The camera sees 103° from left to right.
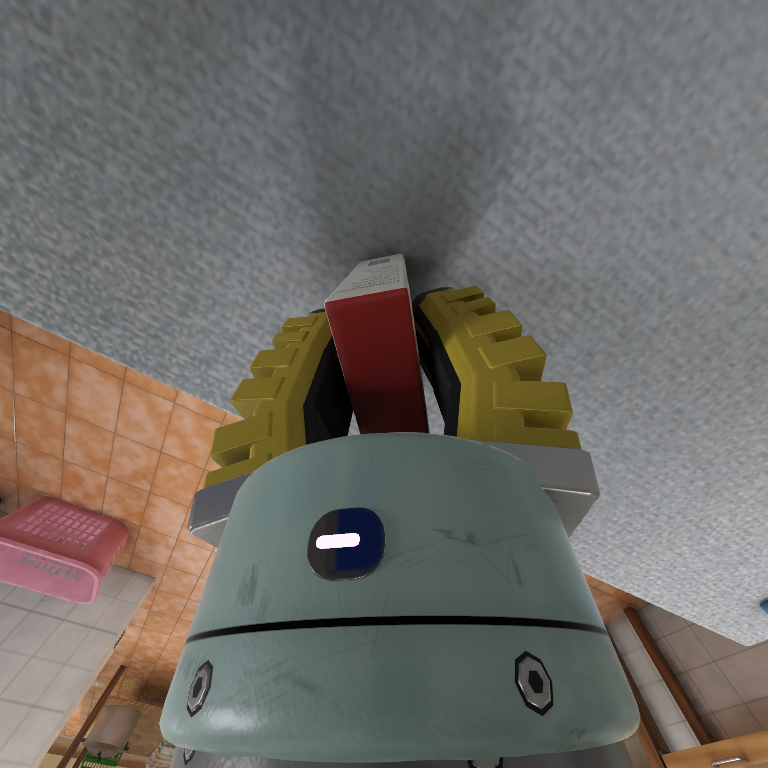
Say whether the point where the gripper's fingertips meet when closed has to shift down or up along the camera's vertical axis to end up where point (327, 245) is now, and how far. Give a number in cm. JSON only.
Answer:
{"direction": "up", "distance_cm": 5.9}

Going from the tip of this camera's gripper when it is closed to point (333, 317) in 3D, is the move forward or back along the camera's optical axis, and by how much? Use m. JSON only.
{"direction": "back", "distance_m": 0.034}

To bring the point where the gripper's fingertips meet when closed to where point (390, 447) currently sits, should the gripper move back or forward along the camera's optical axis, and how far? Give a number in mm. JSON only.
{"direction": "back", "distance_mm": 72}

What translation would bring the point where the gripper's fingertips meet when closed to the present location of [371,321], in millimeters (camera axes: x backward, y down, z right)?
(34, -4, -4)

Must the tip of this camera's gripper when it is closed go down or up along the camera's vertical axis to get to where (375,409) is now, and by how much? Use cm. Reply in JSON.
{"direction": "down", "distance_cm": 2.2}

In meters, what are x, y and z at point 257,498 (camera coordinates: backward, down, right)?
(-0.048, 0.018, -0.020)

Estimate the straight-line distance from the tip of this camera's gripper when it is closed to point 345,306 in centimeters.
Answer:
3.9

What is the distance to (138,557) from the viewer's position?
1815 millimetres

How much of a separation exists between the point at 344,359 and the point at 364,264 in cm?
7.3

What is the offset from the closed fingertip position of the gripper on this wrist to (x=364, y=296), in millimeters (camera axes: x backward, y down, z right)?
(37, -10, -6)

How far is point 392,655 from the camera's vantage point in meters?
0.029

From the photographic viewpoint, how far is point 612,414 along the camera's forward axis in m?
0.199

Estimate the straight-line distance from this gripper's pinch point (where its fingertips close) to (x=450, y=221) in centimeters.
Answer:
8.1

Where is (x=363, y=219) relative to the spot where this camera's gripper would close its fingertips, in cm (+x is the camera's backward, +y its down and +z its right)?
(-3.3, -6.9, -1.1)

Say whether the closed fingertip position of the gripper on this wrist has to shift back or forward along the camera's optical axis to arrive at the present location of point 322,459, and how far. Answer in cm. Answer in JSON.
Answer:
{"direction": "back", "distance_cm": 7.2}

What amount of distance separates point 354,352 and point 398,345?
13 millimetres

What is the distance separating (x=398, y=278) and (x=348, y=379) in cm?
3.4

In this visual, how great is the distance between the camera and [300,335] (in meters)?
0.104

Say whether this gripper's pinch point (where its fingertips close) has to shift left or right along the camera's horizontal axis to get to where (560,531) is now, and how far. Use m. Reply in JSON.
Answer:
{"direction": "right", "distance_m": 0.027}

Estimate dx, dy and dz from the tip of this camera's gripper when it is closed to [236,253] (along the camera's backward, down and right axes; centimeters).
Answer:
(-4.3, -5.6, -8.0)
